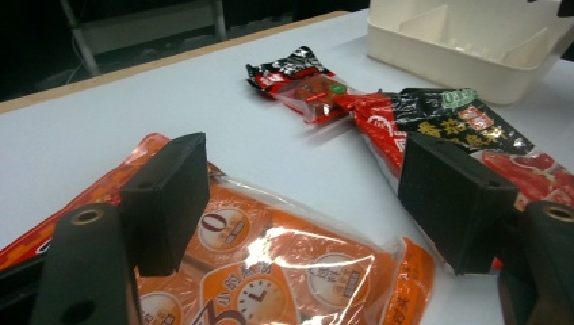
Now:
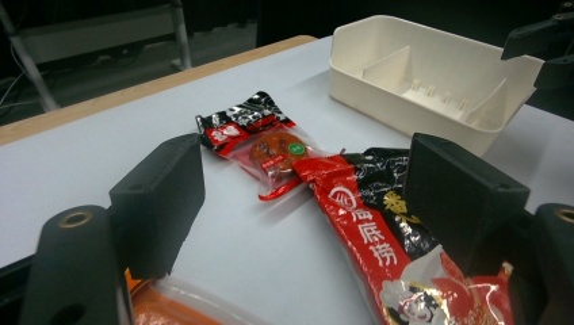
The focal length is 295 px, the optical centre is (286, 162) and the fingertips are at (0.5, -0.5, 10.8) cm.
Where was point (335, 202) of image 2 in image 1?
[373, 125]
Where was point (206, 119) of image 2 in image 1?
[255, 69]
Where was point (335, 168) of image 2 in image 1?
[372, 100]
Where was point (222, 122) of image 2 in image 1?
[269, 71]
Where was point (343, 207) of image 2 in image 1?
[380, 128]
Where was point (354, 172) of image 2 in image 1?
[390, 103]
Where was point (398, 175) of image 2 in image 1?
[434, 109]
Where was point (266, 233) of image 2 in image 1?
[311, 152]
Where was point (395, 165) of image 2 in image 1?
[431, 101]
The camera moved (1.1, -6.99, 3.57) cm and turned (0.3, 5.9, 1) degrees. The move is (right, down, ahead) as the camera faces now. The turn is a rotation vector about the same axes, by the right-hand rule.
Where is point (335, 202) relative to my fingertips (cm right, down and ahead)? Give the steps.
Same point in image 1: (373, 125)
Lens distortion: small
Corrected for the turn = (373, 125) rotated by (-0.3, -5.9, -1) degrees = (340, 126)
Disparity in y = 126 - 202 = -76 px
Pixels from centre = 126 - 162 = -36 px
Depth = (focal length * move down - pixels from centre * move ahead) / disparity = (295 * (-6.99) - (-36) * 3.57) / (-76) = (-2062.05 - (-128.52)) / (-76) = -1933.53 / (-76) = 25.4 cm
Right of the camera = (x - centre x) * depth / focal length = (335 - 286) * 25.4 / 295 = 4.2 cm
Down from the camera = (y - centre y) * depth / focal length = (202 - 162) * 25.4 / 295 = 3.4 cm
Offset = (right, down, depth) - fingertips = (4.2, 3.4, 25.4) - (0.5, -0.5, 10.8) = (3.7, 3.9, 14.6) cm
If I closed now, would that point be between the fingertips? no
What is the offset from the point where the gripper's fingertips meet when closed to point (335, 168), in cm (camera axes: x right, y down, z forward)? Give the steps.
Same point in image 1: (372, 100)
Lens distortion: small
Corrected for the turn = (372, 100) rotated by (-0.3, -5.9, -1) degrees = (339, 102)
Disparity in y = 102 - 168 = -66 px
Pixels from centre = 102 - 162 = -60 px
Depth = (focal length * move down - pixels from centre * move ahead) / disparity = (295 * (-6.99) - (-60) * 3.57) / (-66) = (-2062.05 - (-214.2)) / (-66) = -1847.85 / (-66) = 28.0 cm
Right of the camera = (x - centre x) * depth / focal length = (335 - 286) * 28.0 / 295 = 4.7 cm
Down from the camera = (y - centre y) * depth / focal length = (168 - 162) * 28.0 / 295 = 0.6 cm
Offset = (right, down, depth) - fingertips = (4.7, 0.6, 28.0) - (0.5, -0.5, 10.8) = (4.2, 1.1, 17.2) cm
If I closed now, would that point be between the fingertips? no
